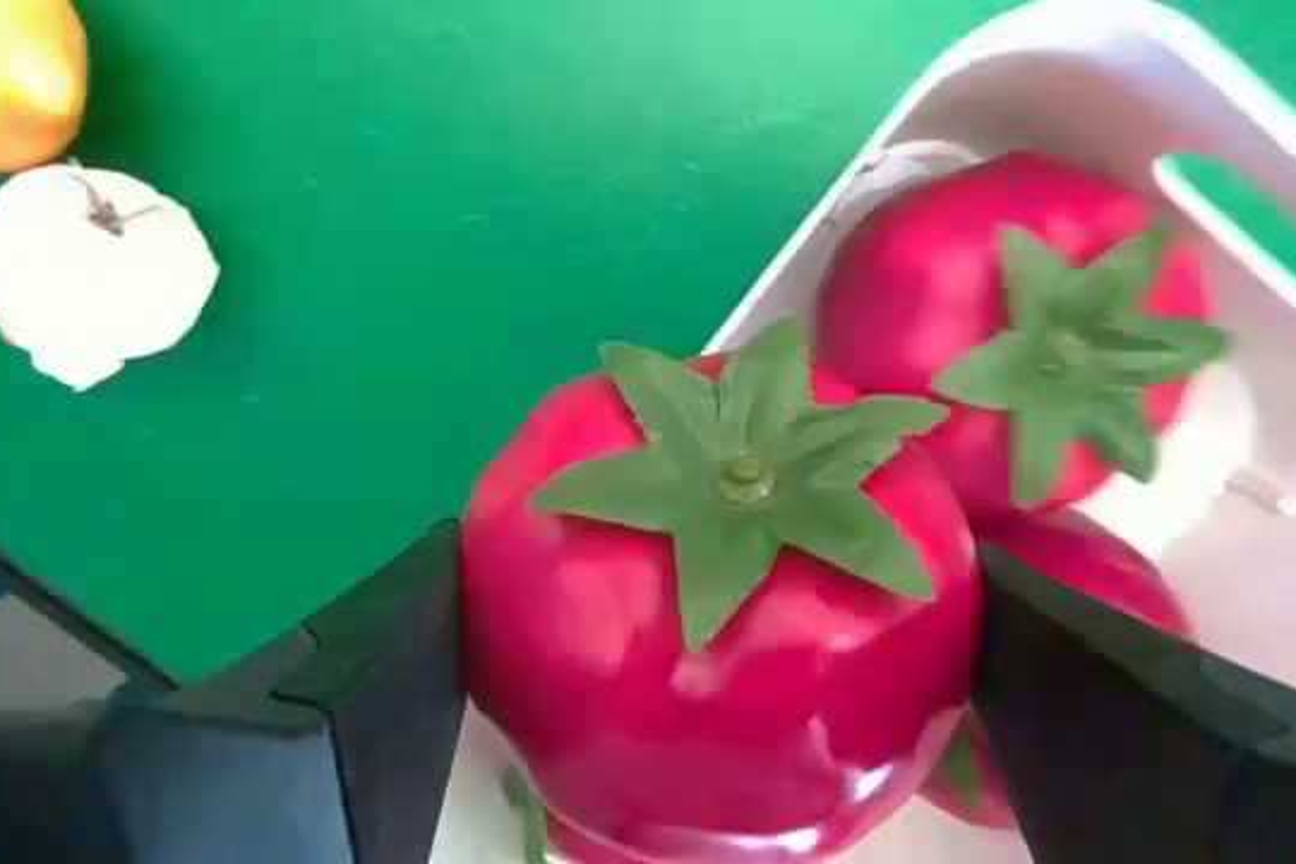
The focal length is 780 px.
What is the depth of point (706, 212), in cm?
18.9
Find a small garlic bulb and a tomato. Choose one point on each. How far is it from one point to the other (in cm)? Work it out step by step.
Small garlic bulb: at (90, 272), depth ≈ 16.7 cm
Tomato: at (735, 747), depth ≈ 8.0 cm
Offset across the image ≈ 14.8 cm
Depth offset = 16.7 - 8.0 = 8.7 cm
Distance = √(offset across the image² + depth offset²) = √(14.8² + 8.7²) = 17.2 cm
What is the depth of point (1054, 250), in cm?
13.3
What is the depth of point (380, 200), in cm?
19.3
